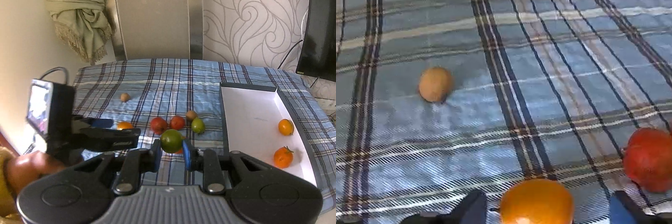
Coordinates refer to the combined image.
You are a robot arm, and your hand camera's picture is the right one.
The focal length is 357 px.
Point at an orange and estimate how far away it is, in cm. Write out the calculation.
Position in the image: (537, 209)
Endpoints: (499, 211), (574, 211)
Size in the image = 574 - 499 = 75 px
Actual size: about 3.5 cm
Distance from the camera = focal length * actual size / size in the image = 357 * 3.5 / 75 = 16.7 cm
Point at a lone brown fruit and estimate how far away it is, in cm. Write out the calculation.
Position in the image: (434, 84)
Endpoints: (435, 66), (435, 103)
Size in the image = 103 - 66 = 37 px
Actual size: about 2.5 cm
Distance from the camera = focal length * actual size / size in the image = 357 * 2.5 / 37 = 24.1 cm
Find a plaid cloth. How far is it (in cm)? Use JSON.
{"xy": [360, 126], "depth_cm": 21.3}
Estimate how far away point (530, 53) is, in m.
0.280
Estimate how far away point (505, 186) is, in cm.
18.8
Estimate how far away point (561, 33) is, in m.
0.304
